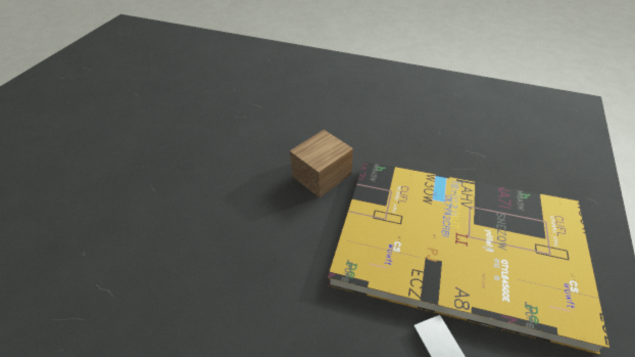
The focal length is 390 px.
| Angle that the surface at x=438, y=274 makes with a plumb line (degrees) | 90 |
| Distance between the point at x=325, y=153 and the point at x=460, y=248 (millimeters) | 170 |
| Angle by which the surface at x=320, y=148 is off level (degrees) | 0 |
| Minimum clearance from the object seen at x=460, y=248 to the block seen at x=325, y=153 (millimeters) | 12 |
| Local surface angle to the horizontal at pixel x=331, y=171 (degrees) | 89 |
